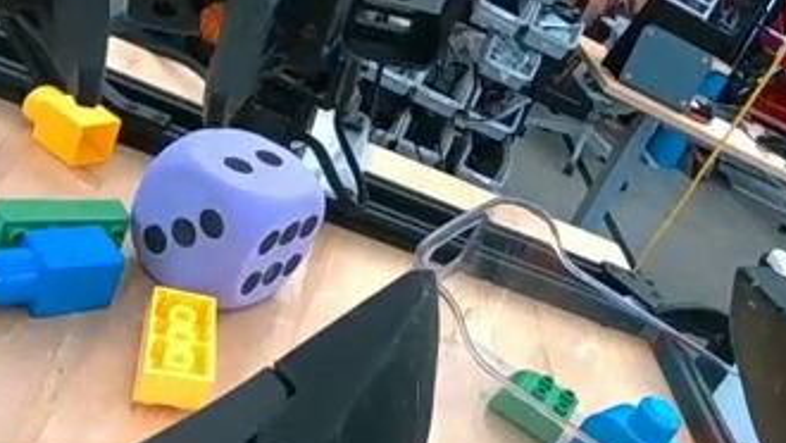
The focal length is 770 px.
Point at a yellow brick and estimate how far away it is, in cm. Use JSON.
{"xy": [177, 344], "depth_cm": 37.3}
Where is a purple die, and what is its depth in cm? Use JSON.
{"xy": [232, 217], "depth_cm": 41.4}
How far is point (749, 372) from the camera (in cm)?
9.7
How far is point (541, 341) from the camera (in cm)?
58.4
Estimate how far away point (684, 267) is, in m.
3.40
